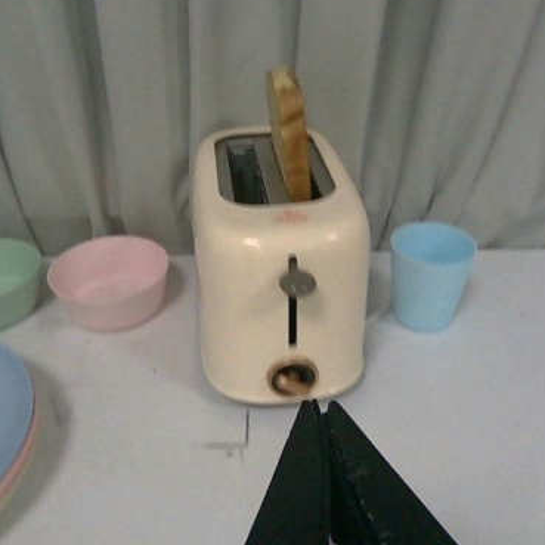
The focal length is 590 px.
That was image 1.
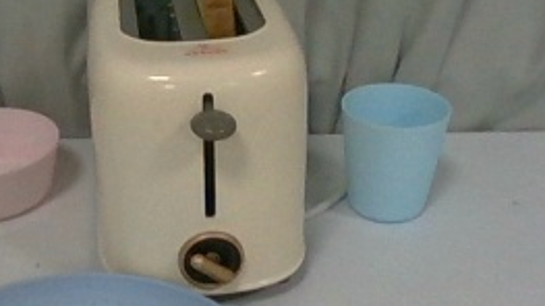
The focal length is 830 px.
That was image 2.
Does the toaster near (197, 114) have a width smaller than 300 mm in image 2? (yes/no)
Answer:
Yes.
